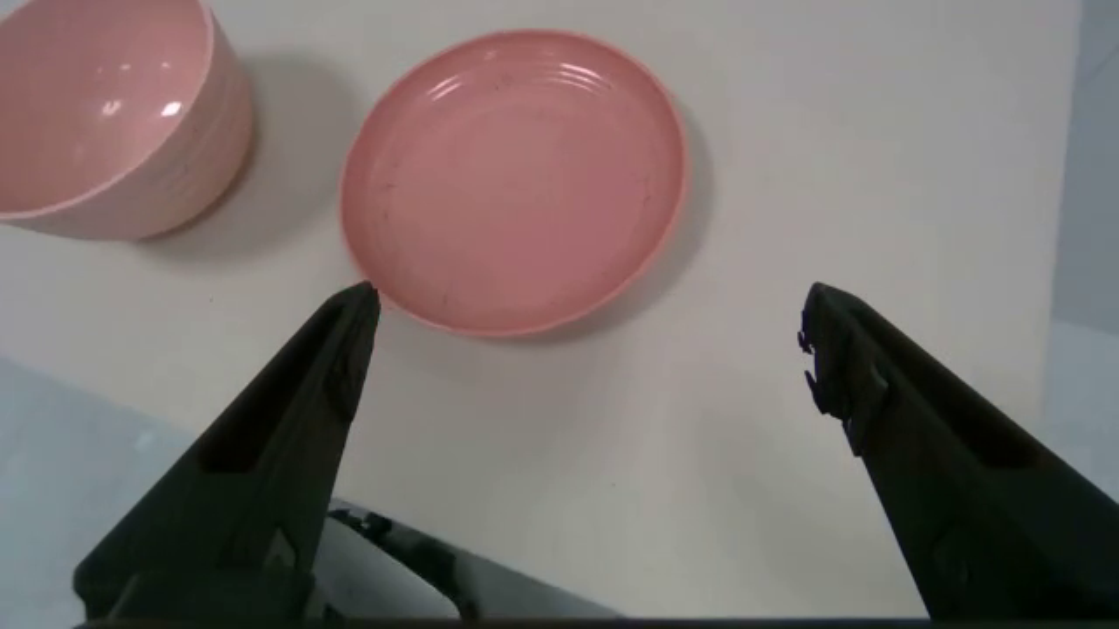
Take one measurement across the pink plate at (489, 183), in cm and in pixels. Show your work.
True size: about 16.9 cm
Endpoints: (341, 183), (686, 183)
Size in pixels = 686 - 341 = 345 px
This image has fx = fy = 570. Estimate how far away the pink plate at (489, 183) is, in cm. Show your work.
Distance = focal length * true size / size in pixels = 570 * 16.9 / 345 = 27.9 cm
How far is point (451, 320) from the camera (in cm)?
26.5
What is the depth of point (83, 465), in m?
0.28
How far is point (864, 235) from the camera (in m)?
0.25
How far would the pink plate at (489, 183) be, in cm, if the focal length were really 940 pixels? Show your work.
Distance = focal length * true size / size in pixels = 940 * 16.9 / 345 = 46.0 cm
